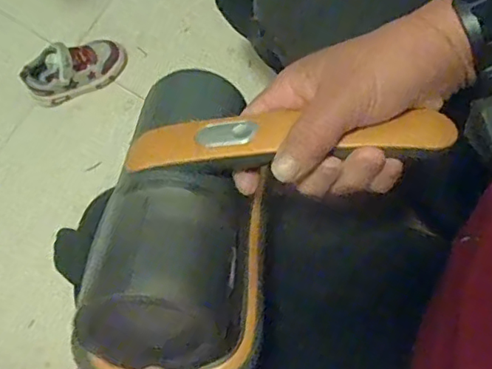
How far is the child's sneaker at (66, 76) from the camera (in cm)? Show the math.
Edges: (25, 86), (124, 48)
True span parallel to the image plane: about 21.1 cm
Span in pixels = sqrt((124 - 25)^2 + (86 - 48)^2) = 106 px
Focal length: about 550 px
Depth = focal length * true span / span in pixels = 550 * 21.1 / 106 = 109.5 cm
